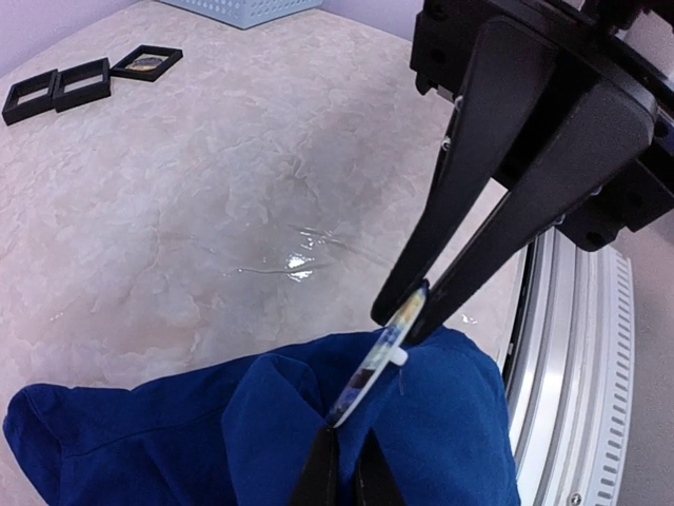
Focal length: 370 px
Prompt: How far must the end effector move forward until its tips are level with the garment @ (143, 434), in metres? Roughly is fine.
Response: 0.05 metres.

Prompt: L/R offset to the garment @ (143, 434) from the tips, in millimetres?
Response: Left by 106 millimetres.

